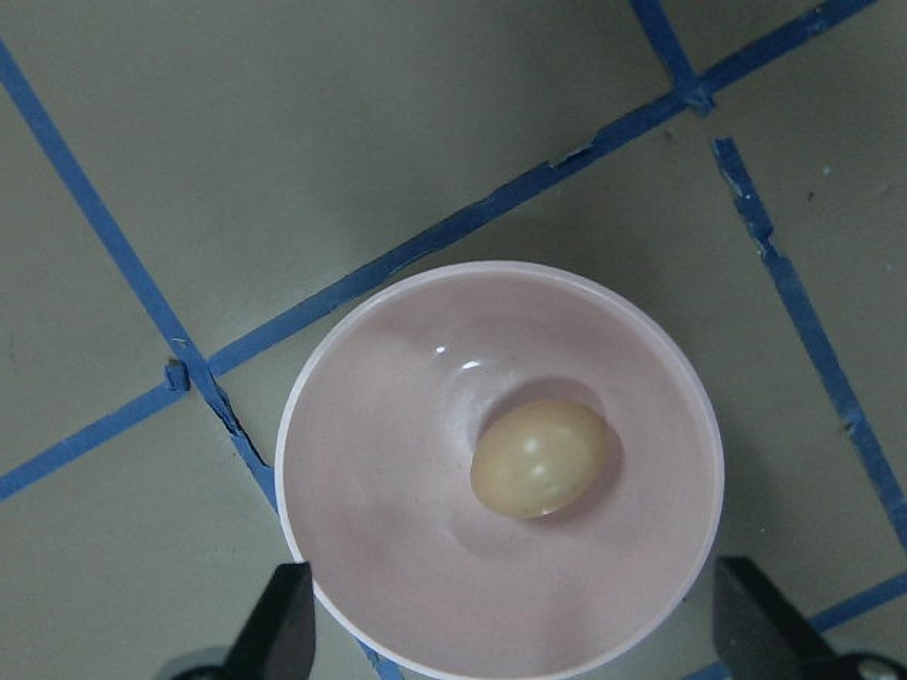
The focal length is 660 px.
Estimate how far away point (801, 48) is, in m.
0.257
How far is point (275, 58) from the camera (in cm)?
26.5
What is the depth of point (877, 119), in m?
0.260
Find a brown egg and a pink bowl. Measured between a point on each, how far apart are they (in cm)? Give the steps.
Brown egg: pixel (540, 456), depth ~ 25.1 cm
Pink bowl: pixel (461, 591), depth ~ 26.0 cm
Gap across the image ~ 6.3 cm
Depth gap = 26.0 - 25.1 = 0.9 cm
Straight-line distance = sqrt(gap across the image**2 + depth gap**2) = sqrt(6.3**2 + 0.9**2) = 6.4 cm
